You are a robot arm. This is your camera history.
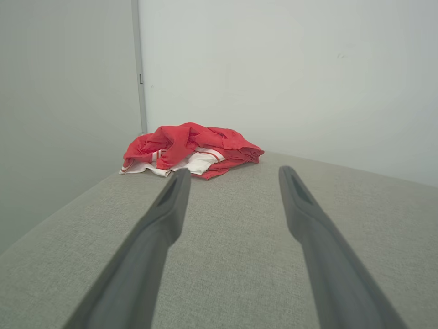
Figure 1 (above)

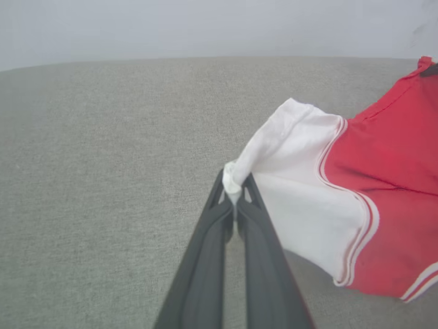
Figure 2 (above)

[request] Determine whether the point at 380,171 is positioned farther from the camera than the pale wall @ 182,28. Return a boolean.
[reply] False
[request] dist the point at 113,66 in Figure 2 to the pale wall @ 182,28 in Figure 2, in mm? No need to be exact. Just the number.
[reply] 242
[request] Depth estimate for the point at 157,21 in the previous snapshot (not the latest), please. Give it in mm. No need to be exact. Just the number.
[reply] 729
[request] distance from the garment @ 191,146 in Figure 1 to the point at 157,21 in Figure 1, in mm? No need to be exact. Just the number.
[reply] 548
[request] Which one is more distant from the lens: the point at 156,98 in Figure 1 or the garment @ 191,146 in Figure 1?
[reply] point at 156,98 in Figure 1
